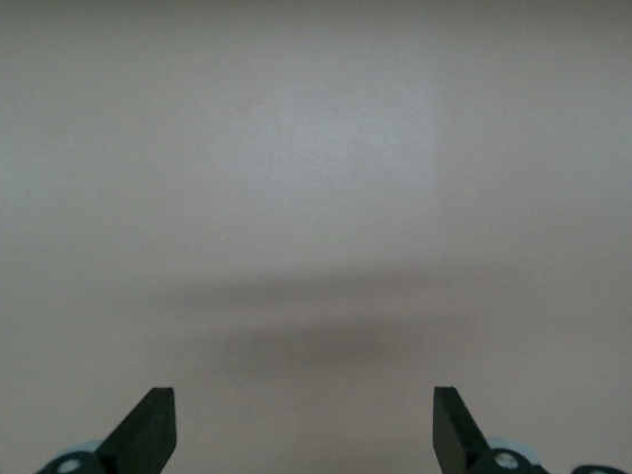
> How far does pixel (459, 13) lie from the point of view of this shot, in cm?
52.2 cm
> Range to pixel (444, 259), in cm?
54.8 cm
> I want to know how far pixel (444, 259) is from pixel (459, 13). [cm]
30.4 cm
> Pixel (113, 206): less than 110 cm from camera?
yes
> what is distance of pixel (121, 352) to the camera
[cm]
56.7 cm
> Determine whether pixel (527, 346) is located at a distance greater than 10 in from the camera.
yes
